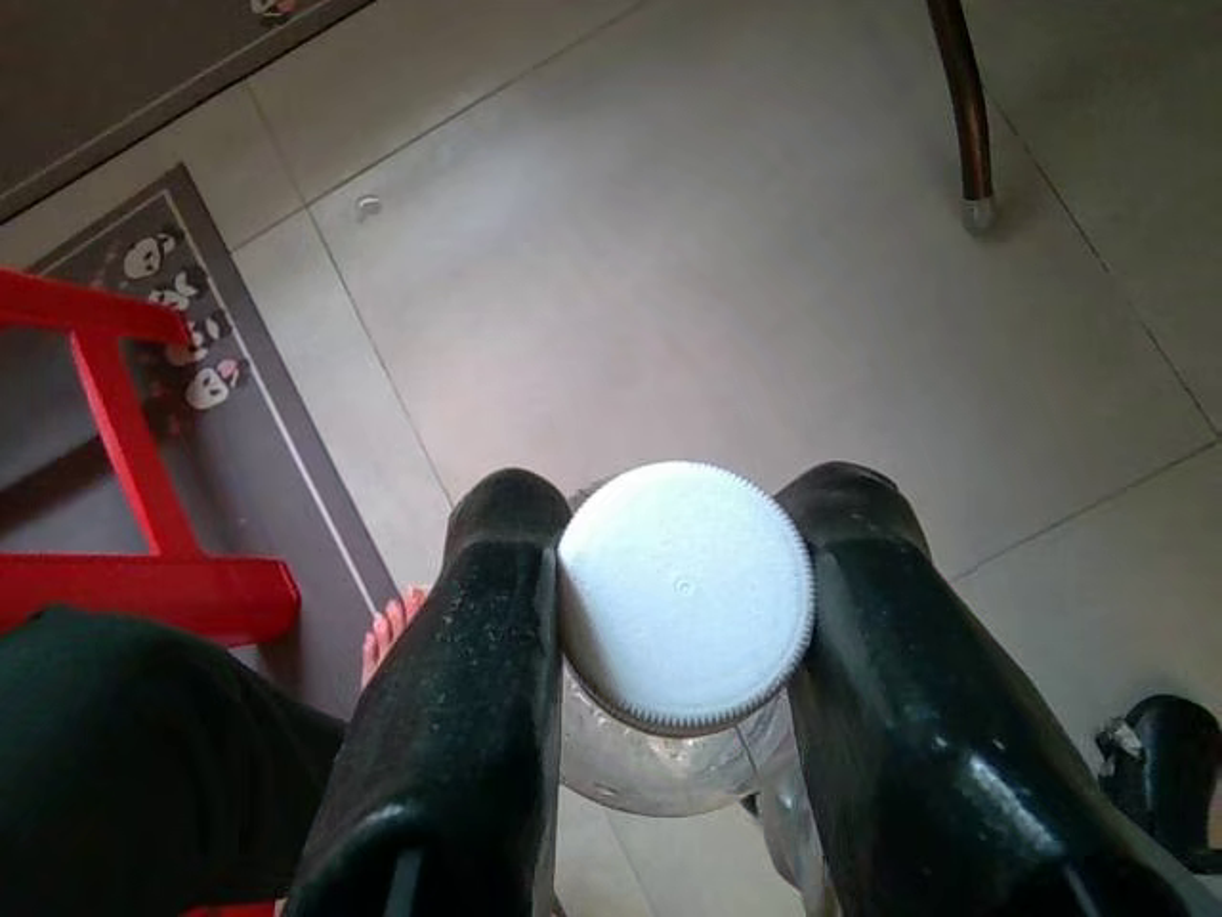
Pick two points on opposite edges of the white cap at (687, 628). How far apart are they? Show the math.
True size ~ 2.8 cm
Endpoints: (687, 463), (687, 734)
Size in the image = 734 - 463 = 271 px
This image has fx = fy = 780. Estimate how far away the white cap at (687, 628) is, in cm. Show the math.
Depth = focal length * true size / size in the image = 780 * 2.8 / 271 = 8.1 cm
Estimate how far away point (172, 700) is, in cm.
27.5
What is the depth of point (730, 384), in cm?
66.6
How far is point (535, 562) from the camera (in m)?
0.07
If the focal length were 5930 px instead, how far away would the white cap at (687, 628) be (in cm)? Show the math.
Depth = focal length * true size / size in the image = 5930 * 2.8 / 271 = 61.3 cm
